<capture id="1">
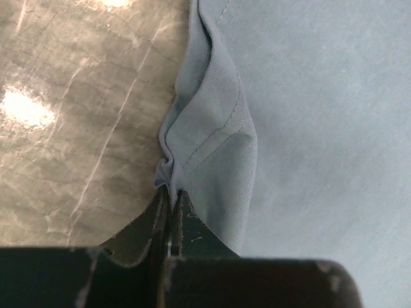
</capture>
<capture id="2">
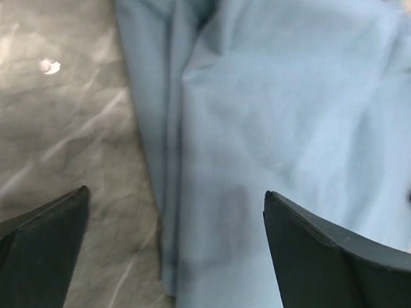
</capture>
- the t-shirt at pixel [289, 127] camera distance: 19 cm
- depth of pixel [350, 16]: 17 cm
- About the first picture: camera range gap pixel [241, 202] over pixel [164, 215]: 6 cm
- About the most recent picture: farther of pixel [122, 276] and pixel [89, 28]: Pixel [122, 276]
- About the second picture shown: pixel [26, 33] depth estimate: 13 cm
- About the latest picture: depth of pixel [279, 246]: 12 cm
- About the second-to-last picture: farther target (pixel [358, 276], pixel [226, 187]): Pixel [358, 276]
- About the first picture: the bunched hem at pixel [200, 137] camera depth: 15 cm
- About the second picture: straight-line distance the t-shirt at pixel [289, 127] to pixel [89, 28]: 12 cm
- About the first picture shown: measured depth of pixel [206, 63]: 14 cm
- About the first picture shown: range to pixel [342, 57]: 16 cm
